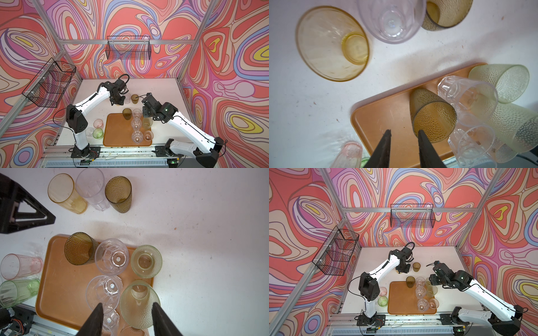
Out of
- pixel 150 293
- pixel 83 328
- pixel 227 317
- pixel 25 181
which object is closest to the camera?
pixel 83 328

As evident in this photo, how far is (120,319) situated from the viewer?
30.4cm

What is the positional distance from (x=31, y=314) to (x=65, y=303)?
0.14m

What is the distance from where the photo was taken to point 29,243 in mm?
352

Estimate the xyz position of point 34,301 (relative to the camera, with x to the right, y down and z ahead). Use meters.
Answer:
(-0.363, 0.168, 0.329)

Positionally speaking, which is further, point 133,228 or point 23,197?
point 133,228

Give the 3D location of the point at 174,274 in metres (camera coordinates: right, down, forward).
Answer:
(0.117, 0.062, 0.307)

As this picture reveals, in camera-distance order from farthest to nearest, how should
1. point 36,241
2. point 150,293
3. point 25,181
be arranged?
point 25,181, point 36,241, point 150,293

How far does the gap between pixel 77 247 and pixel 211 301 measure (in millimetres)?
397

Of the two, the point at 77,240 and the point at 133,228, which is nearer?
the point at 77,240

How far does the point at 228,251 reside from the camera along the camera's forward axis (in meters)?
0.30

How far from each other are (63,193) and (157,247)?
0.35m

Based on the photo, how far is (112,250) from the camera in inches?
12.09

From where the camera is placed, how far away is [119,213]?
337 mm

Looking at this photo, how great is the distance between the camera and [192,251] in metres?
0.31

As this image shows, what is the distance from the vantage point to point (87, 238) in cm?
26.8

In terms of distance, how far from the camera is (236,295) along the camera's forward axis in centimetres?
29.3

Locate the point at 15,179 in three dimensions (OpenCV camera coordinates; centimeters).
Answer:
(-52.0, -29.9, 38.6)

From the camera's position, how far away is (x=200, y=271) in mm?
304

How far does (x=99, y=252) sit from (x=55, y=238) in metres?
0.22

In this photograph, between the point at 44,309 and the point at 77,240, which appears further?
the point at 44,309

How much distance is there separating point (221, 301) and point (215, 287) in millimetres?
37

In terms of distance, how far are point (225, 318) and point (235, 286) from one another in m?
0.09
